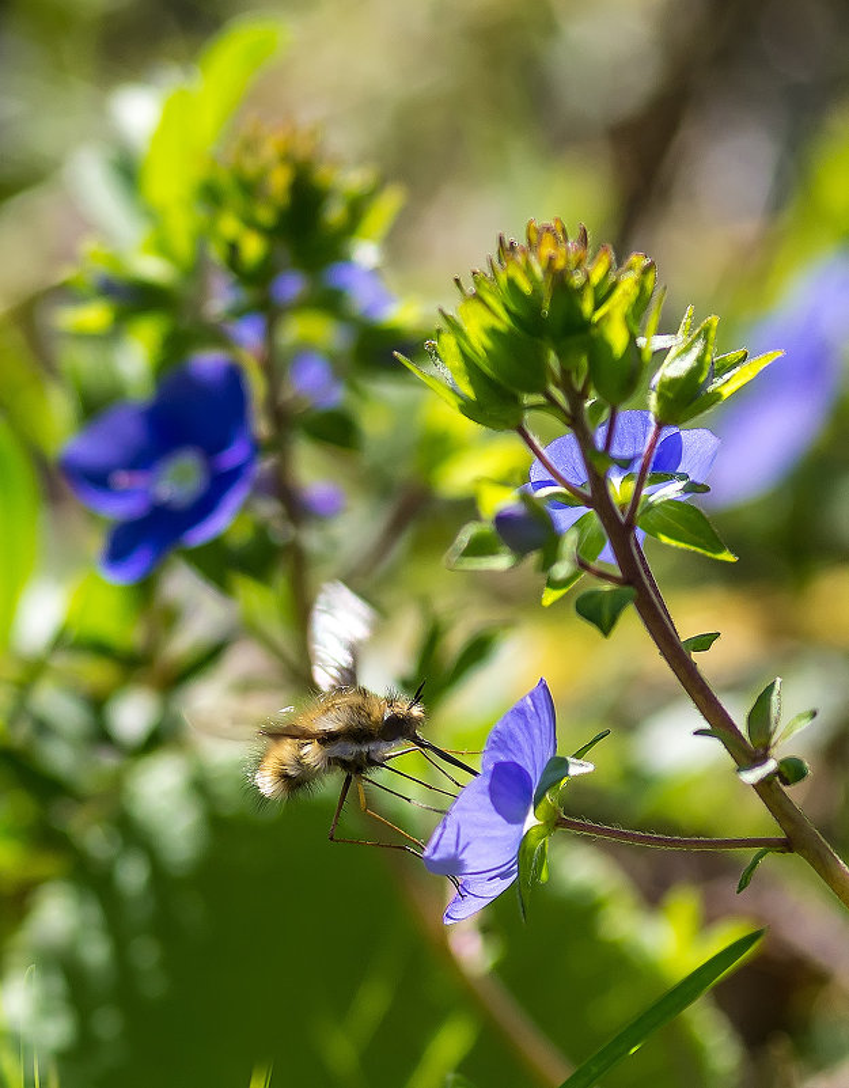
### How far should the jaws open to grab the green bud cluster at (x=544, y=325), in centimeters? Use a full sentence.
The width across the green bud cluster at (x=544, y=325) works out to 1.1 cm.

### What depth does the camera see the green leaf at (x=201, y=128) at, in centimeters? Use a full sentence.
The camera's distance to the green leaf at (x=201, y=128) comes out to 13.6 cm.

### If I'm looking through this camera, how far away is the green bud cluster at (x=544, y=325), in centimeters? Use a full sentence.
The z-distance from the camera to the green bud cluster at (x=544, y=325) is 9.0 cm.

